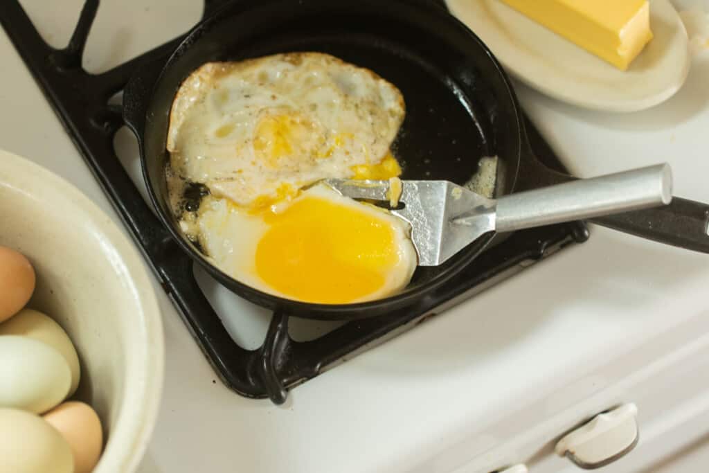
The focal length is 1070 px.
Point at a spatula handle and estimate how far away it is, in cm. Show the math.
Position in the image: (586, 199)
Edges: (496, 217), (671, 182)
Size in the image = sqrt((671 - 496)^2 + (217 - 182)^2) = 178 px
Real size ≈ 8.1 cm
Distance = focal length * real size / size in the image = 1070 * 8.1 / 178 = 48.7 cm
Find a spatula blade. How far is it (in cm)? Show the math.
Position in the image: (430, 213)
Edges: (325, 181), (494, 229)
Size in the image = sqrt((494 - 325)^2 + (229 - 181)^2) = 176 px
Real size ≈ 9.0 cm
Distance = focal length * real size / size in the image = 1070 * 9.0 / 176 = 54.7 cm
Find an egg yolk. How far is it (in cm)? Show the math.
Position in the image: (326, 252)
Edges: (257, 252), (397, 253)
Size in the image = sqrt((397 - 257)^2 + (253 - 252)^2) = 140 px
Real size ≈ 7.3 cm
Distance = focal length * real size / size in the image = 1070 * 7.3 / 140 = 55.8 cm
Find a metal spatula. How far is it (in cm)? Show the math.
Position in the image: (508, 212)
Edges: (324, 181), (670, 193)
Size in the image = sqrt((670 - 324)^2 + (193 - 181)^2) = 346 px
Real size ≈ 16.6 cm
Distance = focal length * real size / size in the image = 1070 * 16.6 / 346 = 51.3 cm
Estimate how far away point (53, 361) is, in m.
0.437
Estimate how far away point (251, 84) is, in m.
0.601
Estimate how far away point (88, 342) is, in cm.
46.5
